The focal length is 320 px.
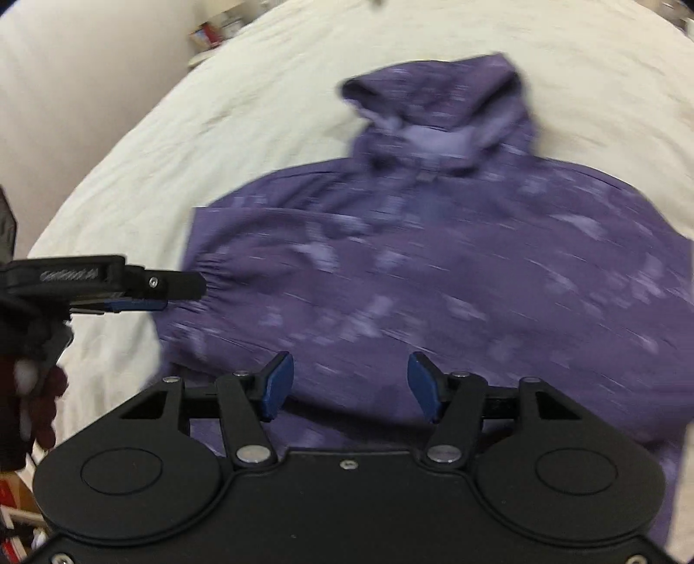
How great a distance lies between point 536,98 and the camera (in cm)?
31.1

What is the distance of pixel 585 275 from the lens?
174 mm

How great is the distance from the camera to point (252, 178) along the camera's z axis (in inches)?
14.12

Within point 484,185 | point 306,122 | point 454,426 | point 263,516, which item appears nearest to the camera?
point 263,516

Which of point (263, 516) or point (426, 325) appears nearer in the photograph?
point (263, 516)

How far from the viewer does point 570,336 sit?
16.3cm

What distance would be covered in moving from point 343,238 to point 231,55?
895 mm

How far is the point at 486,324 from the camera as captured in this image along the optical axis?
0.627 ft

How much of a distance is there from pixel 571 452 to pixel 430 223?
211 millimetres

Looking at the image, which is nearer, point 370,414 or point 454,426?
point 454,426

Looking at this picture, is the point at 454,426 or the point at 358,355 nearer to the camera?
the point at 454,426

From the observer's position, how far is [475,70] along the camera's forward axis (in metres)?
0.30

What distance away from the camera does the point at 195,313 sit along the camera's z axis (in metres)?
0.25

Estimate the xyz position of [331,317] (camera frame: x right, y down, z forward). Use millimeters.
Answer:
(-16, 19, 227)

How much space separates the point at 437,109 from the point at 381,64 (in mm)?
239

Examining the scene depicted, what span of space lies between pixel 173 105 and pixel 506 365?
89.2cm

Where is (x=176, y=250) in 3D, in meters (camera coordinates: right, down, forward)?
(-0.220, -0.048, 0.354)

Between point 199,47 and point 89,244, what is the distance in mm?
1334

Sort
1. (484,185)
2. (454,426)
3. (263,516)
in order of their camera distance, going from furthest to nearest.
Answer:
(484,185)
(454,426)
(263,516)

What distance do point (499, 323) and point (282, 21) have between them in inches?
45.21

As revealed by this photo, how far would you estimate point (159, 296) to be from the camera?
19.5 centimetres

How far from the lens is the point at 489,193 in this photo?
0.769 feet

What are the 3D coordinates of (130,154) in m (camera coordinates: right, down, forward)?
(-0.509, -0.308, 0.556)
